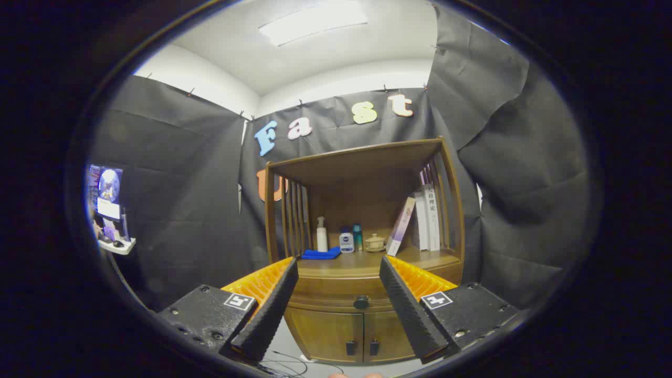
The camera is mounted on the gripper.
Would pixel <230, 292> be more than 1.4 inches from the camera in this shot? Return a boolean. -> true
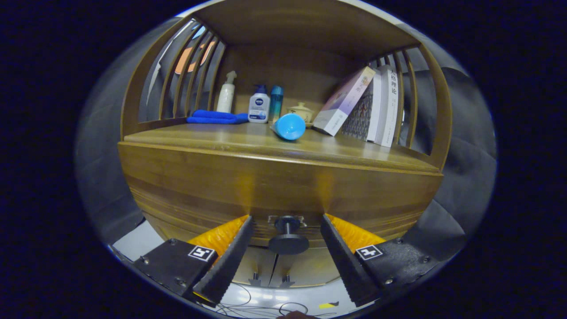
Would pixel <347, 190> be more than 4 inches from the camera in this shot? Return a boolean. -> true
